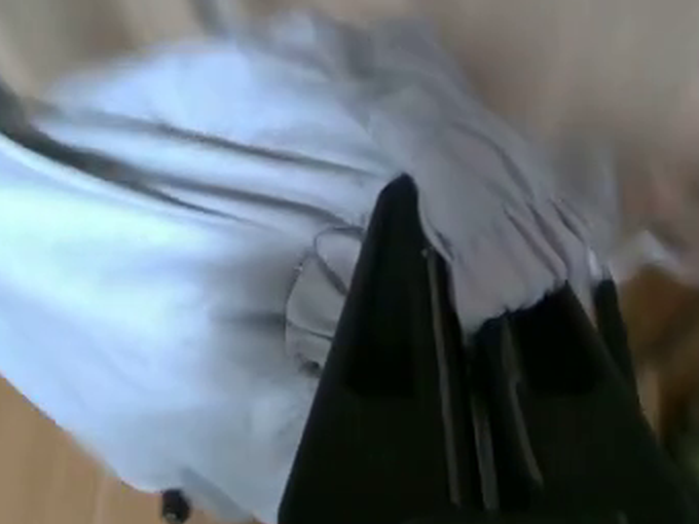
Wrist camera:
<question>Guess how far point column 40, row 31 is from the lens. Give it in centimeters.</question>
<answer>Around 76.3 cm.</answer>
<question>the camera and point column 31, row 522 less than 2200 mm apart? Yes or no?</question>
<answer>Yes.</answer>
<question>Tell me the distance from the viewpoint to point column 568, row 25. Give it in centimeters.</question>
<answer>Roughly 74.5 cm from the viewpoint.</answer>
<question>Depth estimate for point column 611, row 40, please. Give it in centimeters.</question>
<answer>The camera is 82.3 cm from point column 611, row 40.</answer>
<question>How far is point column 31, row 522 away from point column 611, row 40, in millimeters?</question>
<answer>About 1145 mm, straight-line.</answer>
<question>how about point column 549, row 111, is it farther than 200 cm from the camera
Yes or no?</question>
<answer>No.</answer>
